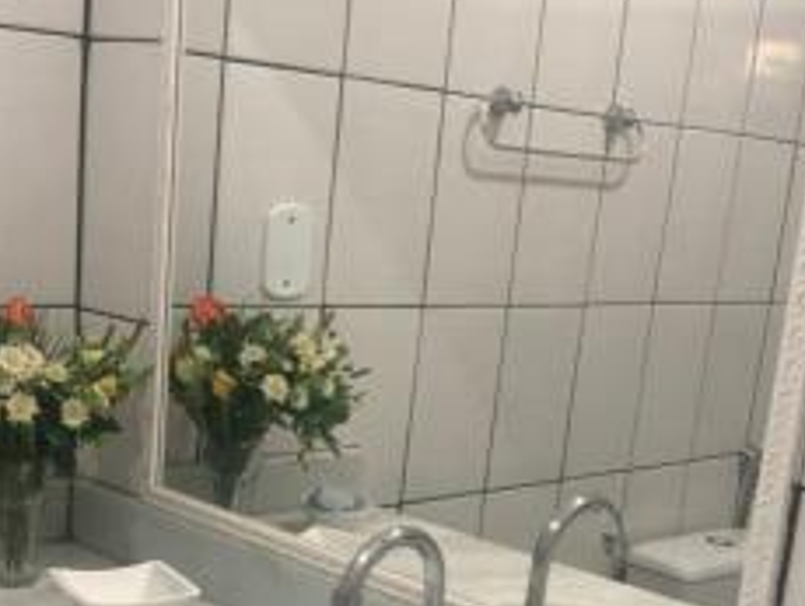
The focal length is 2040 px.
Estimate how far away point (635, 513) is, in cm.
154.6
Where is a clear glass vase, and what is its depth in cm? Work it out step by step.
Position in the image: (15, 520)
Endpoints: (15, 460), (15, 586)
Size in the image = 586 − 460 = 126 px
True size ≈ 11.3 cm
Depth = focal length × true size / size in the image = 2040 × 11.3 / 126 = 183.0 cm
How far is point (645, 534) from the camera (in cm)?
153.9
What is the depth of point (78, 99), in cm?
190.2
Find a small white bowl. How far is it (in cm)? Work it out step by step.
Position in the image: (127, 597)
Endpoints: (50, 579), (201, 597)
Size in the image = √((201 − 50)² + (597 − 579)²) = 152 px
True size ≈ 13.0 cm
Depth = focal length × true size / size in the image = 2040 × 13.0 / 152 = 174.5 cm
